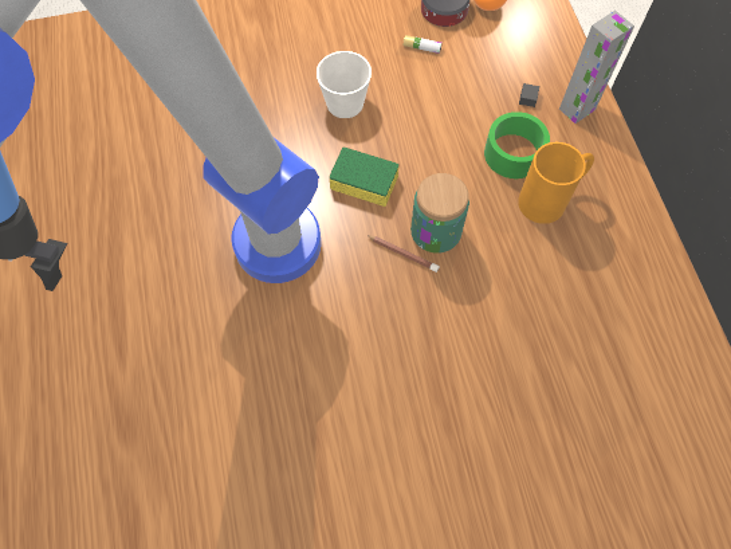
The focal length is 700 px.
Which is closer to the camera if you compare the spot at (632, 86) and the jar at (439, 212)?
=> the jar at (439, 212)
Which sits closer to the camera, the box at (596, 65) or the spot at (15, 526), in this frame?
=> the spot at (15, 526)
does the sponge at (364, 176) exceed 230 centimeters in distance from the camera
(yes/no)
=> no
What's the z-distance of the spot at (389, 173) from the camera?
=> 108.0 centimeters
Estimate the distance from the camera to the spot at (338, 69).
=> 115.3 centimeters
In this picture, how far from the camera is the spot at (431, 15)?
=> 123.3 centimeters
I need the actual distance from the box at (596, 65) to the sponge at (364, 176), not the on-screen one.
=> 37.8 centimeters
